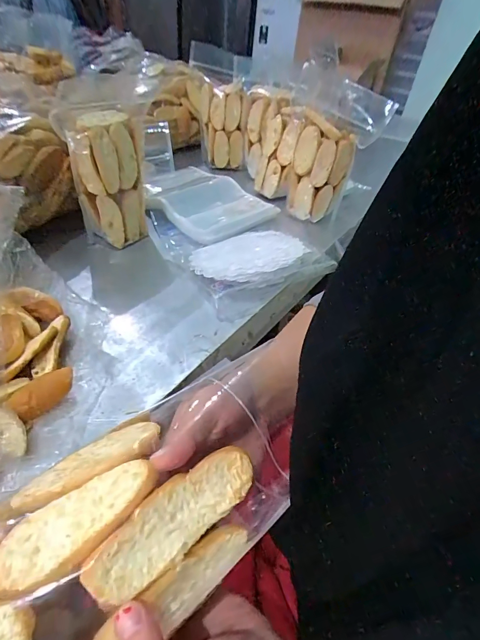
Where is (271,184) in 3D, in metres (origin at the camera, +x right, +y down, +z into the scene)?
(0.074, -0.313, 0.835)

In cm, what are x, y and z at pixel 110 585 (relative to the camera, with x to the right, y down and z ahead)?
(-6.1, 12.6, 17.1)

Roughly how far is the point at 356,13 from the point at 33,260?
1.30 m

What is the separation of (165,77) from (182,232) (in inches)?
23.51

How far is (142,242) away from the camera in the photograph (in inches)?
26.52

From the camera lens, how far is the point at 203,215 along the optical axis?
0.72 metres

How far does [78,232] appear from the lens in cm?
63.9

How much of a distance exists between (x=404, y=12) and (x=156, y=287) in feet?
4.71

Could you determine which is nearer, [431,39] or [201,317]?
[201,317]

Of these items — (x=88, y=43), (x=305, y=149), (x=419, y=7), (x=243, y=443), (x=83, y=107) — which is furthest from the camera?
(x=419, y=7)

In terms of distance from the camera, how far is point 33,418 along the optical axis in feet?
1.27

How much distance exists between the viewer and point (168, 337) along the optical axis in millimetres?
501

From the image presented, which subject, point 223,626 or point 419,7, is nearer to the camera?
point 223,626

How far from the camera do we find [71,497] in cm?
19.4

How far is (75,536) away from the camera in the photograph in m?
0.18

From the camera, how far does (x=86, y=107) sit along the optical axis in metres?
0.54

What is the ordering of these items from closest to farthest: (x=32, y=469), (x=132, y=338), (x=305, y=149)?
(x=32, y=469) < (x=132, y=338) < (x=305, y=149)

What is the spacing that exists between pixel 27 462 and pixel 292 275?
17.43 inches

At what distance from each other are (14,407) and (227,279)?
1.082ft

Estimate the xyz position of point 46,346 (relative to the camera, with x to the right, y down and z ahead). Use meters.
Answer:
(-0.231, 0.031, 0.429)

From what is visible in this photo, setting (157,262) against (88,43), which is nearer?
(157,262)

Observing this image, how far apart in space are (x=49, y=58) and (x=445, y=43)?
4.811 ft

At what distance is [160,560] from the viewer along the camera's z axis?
185 mm
